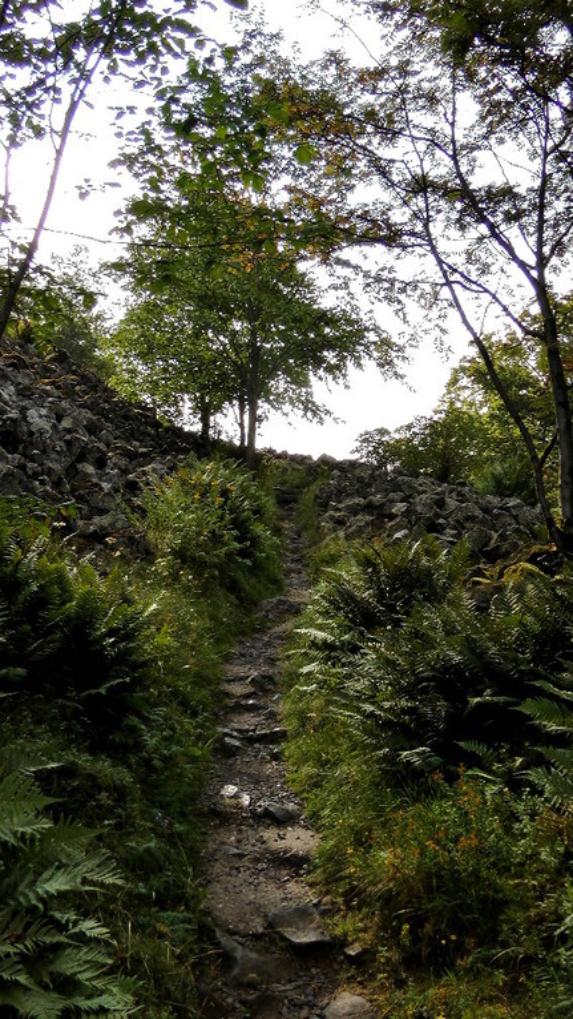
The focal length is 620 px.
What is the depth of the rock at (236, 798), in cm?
557.8
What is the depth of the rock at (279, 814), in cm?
537.5
